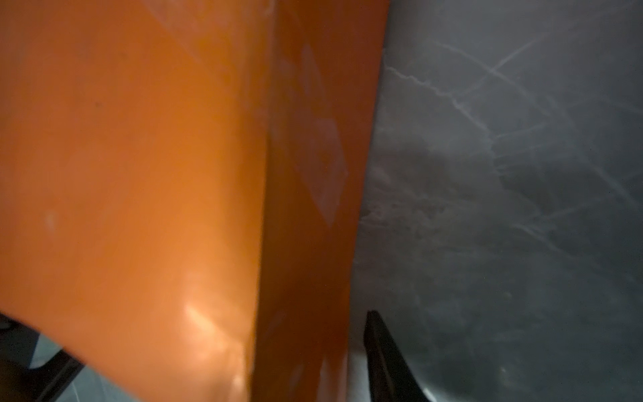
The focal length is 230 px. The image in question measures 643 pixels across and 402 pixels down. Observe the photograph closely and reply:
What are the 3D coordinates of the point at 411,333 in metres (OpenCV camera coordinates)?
(0.032, 0.056, 0.096)

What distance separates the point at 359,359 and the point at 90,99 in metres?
0.13

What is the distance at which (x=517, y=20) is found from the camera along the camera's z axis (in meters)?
0.08

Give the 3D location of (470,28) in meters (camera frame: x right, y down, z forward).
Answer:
(0.052, -0.060, 0.086)

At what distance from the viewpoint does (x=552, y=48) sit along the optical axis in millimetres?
77

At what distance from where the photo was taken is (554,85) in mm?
77

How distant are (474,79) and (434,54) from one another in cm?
1.8

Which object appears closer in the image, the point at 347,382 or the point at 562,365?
the point at 562,365

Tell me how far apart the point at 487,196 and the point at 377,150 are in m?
0.05

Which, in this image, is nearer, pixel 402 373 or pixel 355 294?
pixel 402 373

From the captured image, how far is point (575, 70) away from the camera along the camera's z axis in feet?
0.25

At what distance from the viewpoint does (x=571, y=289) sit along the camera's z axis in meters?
0.08

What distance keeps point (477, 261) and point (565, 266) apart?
26mm

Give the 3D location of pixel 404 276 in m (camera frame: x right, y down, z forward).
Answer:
(0.030, 0.033, 0.097)

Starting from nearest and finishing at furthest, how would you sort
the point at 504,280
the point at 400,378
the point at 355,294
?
the point at 400,378, the point at 504,280, the point at 355,294

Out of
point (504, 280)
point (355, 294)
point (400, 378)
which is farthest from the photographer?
point (355, 294)

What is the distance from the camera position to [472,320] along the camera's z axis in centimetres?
8.8

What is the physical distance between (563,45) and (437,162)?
5.3 cm

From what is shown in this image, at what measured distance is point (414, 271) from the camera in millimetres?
96

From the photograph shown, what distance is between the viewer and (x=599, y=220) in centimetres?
7.3

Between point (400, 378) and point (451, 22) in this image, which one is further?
point (451, 22)

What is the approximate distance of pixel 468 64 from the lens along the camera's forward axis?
0.09 metres

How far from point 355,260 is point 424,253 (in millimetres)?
31
